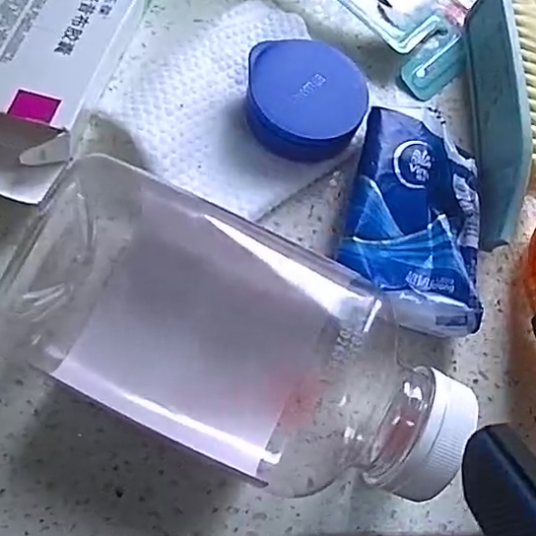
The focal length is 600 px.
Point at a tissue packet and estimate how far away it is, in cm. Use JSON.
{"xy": [409, 234], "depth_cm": 19.8}
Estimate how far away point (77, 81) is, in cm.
20.1
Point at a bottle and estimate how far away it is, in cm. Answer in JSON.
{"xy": [152, 301], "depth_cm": 16.7}
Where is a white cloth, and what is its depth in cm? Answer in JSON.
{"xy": [184, 122], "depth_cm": 21.1}
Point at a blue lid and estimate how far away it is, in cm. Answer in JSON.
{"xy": [304, 109], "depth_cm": 20.7}
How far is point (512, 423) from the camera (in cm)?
19.6
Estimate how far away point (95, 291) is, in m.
0.169
